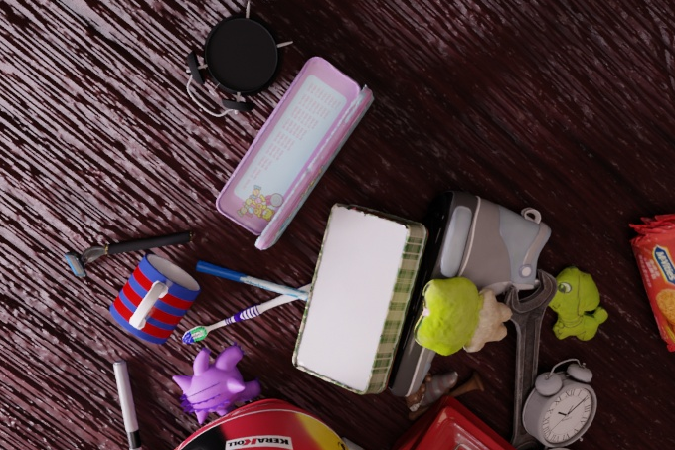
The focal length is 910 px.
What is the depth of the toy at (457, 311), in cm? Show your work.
Endpoints: (420, 315), (511, 315)
Actual span ≈ 10.2 cm
Span in the image = 511 - 420 = 91 px
Distance from the camera = focal length * actual span / span in the image = 910 * 10.2 / 91 = 102.0 cm
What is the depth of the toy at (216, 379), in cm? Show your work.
Endpoints: (177, 385), (242, 351)
Actual span ≈ 8.8 cm
Span in the image = sqrt((242 - 177)^2 + (385 - 351)^2) = 73 px
Distance from the camera = focal length * actual span / span in the image = 910 * 8.8 / 73 = 109.7 cm
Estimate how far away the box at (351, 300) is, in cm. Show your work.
Endpoints: (381, 211), (336, 385)
Actual span ≈ 20.7 cm
Span in the image = sqrt((381 - 336)^2 + (385 - 211)^2) = 180 px
Distance from the camera = focal length * actual span / span in the image = 910 * 20.7 / 180 = 104.7 cm
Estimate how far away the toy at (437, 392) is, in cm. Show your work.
Endpoints: (406, 404), (477, 373)
Actual span ≈ 9.5 cm
Span in the image = sqrt((477 - 406)^2 + (404 - 373)^2) = 77 px
Distance from the camera = focal length * actual span / span in the image = 910 * 9.5 / 77 = 112.3 cm
